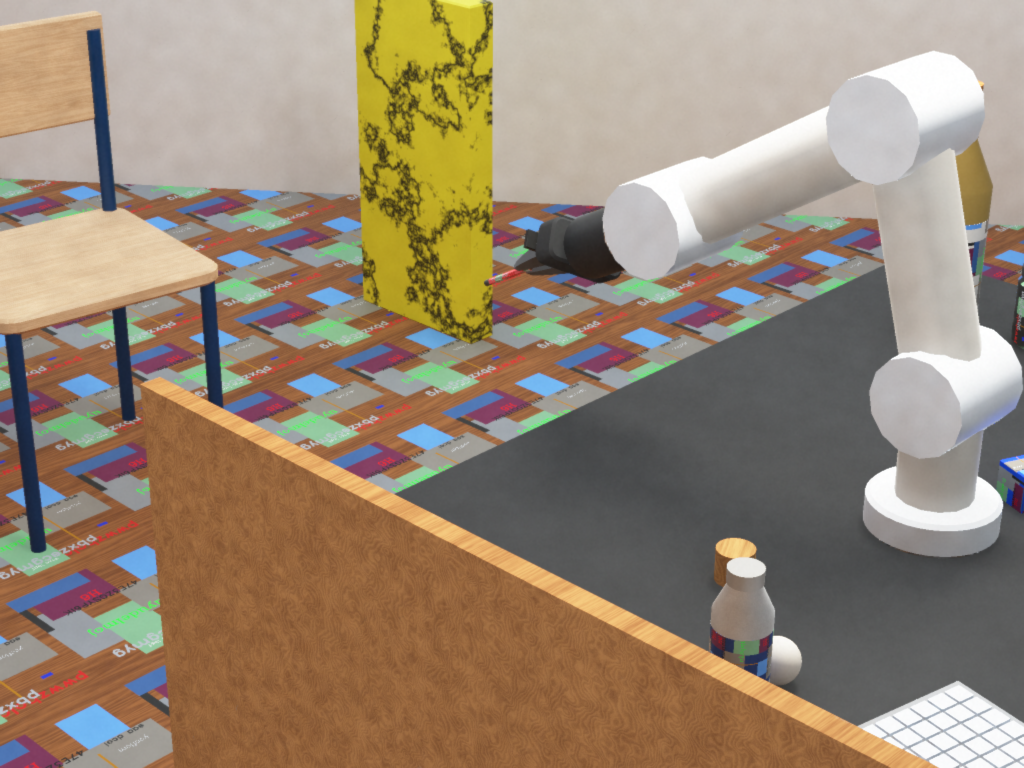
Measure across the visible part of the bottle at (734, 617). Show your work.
Actual size: about 4.8 cm
Edges: (711, 616), (773, 620)
Apparent size = sqrt((773 - 711)^2 + (620 - 616)^2) = 62 px
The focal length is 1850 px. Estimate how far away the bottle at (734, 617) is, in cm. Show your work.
Distance = focal length * actual size / apparent size = 1850 * 4.8 / 62 = 143.2 cm
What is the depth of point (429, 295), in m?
4.23
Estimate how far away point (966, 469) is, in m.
1.68
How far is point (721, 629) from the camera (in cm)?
143.2
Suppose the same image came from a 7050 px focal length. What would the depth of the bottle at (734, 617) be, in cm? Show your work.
Distance = focal length * actual size / apparent size = 7050 * 4.8 / 62 = 545.8 cm
